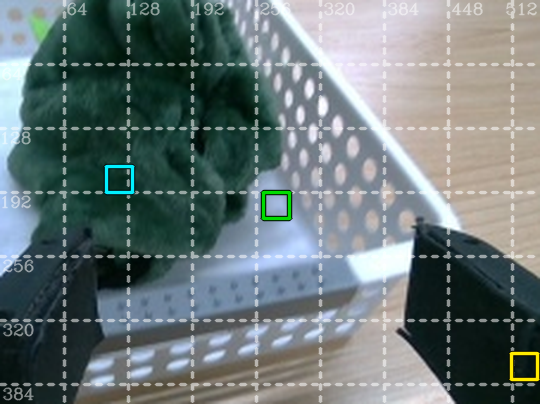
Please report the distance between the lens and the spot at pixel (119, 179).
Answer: 20.3 cm.
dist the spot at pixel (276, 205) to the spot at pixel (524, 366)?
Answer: 20.4 cm.
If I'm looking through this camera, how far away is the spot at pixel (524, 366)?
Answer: 7.3 cm.
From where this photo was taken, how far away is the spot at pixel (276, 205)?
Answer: 27.3 cm.
